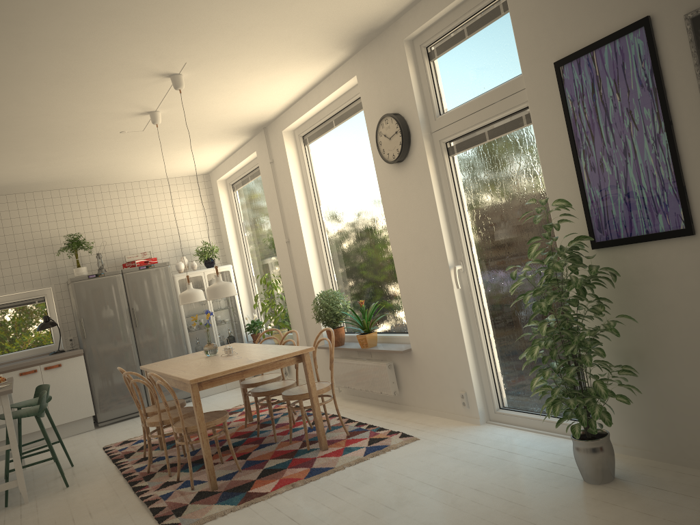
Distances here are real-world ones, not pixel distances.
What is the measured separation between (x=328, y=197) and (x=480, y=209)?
2208 mm

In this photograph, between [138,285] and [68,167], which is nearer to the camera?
[68,167]

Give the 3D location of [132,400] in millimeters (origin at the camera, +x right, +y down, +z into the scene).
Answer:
(-2567, 1677, 7147)

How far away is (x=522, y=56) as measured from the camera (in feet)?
11.0

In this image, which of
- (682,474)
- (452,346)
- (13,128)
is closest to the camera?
(682,474)

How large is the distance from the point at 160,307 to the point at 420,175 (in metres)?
4.34

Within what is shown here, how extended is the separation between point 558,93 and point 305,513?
2630mm

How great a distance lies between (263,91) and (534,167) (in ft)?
8.75

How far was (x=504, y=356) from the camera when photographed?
408 centimetres

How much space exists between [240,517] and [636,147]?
2851 millimetres

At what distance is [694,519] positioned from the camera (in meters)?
2.43

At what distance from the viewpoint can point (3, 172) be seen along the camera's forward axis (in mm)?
6198

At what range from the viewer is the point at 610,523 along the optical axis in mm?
2539

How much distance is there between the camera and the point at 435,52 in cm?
416

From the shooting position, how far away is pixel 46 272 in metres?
7.32

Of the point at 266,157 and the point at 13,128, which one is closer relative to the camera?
the point at 13,128

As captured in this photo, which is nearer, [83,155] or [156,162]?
[83,155]

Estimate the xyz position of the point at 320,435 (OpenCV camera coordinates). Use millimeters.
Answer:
(-207, 1268, 4325)

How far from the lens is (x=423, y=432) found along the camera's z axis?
4329 mm

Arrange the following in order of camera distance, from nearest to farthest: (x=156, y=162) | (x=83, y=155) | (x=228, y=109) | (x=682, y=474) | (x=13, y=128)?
(x=682, y=474)
(x=13, y=128)
(x=228, y=109)
(x=83, y=155)
(x=156, y=162)

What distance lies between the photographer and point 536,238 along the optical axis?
3057 mm

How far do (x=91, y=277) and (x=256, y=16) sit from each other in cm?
447

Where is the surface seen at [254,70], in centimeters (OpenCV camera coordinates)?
(-74, -145, 469)
